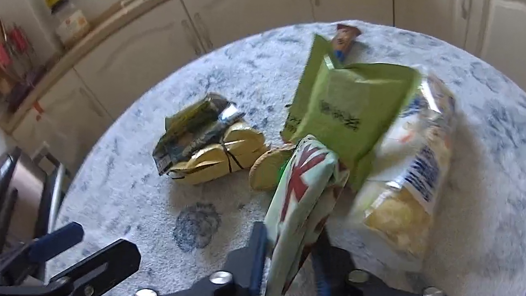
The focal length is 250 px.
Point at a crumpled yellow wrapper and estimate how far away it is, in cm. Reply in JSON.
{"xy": [219, 157], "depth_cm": 16.5}
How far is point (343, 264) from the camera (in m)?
0.09
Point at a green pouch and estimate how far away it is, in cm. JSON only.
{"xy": [348, 112], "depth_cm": 12.5}
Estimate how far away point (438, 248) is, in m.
0.12
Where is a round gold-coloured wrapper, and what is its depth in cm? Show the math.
Location: (267, 167)
Edges: (257, 191), (278, 147)
Apparent size = sqrt((278 - 257)^2 + (191 - 147)^2) = 49 px
Physical size ≈ 3.2 cm
Distance from the camera = focal length * physical size / apparent size = 250 * 3.2 / 49 = 16.3 cm
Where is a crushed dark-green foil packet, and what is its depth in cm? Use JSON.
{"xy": [194, 129], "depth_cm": 18.8}
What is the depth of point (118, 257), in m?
0.10
